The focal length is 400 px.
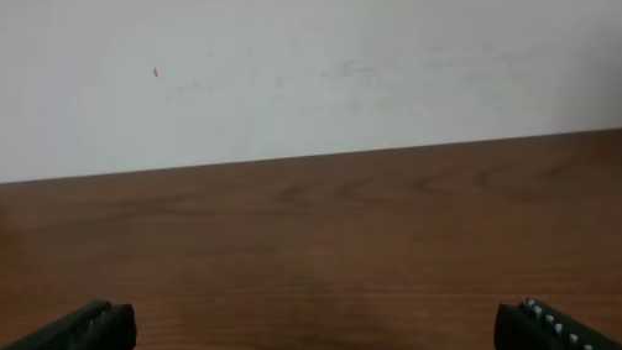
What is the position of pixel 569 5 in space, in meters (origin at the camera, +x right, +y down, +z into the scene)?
(0.358, -0.235, 0.550)

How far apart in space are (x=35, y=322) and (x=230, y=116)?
368 mm

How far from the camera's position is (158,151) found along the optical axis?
66.9 centimetres

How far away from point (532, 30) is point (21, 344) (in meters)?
0.663

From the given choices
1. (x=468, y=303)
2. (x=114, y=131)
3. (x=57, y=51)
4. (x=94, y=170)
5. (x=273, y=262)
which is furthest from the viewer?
(x=94, y=170)

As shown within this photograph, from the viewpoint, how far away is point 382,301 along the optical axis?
43.9cm

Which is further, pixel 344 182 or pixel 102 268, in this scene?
pixel 344 182

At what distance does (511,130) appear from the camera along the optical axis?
66.3cm

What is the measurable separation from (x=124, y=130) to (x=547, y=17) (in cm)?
65.4

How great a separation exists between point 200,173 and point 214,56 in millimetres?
196

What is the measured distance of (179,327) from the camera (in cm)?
43.5

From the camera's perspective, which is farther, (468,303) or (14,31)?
(14,31)

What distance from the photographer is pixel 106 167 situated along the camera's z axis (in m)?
0.685

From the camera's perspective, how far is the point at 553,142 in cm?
64.9

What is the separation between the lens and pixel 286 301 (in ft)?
1.477

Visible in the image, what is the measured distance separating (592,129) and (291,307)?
589 millimetres

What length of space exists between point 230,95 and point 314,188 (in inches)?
7.49

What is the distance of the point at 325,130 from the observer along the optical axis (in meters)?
0.654

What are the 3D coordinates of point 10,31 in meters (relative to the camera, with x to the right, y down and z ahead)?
(-0.411, -0.196, 0.553)

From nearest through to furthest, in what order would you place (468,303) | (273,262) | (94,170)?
(468,303)
(273,262)
(94,170)

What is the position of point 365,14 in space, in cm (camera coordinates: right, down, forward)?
(7.4, -22.0, 55.1)

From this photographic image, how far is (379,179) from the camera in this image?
2.006 feet

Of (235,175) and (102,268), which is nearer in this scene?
(102,268)
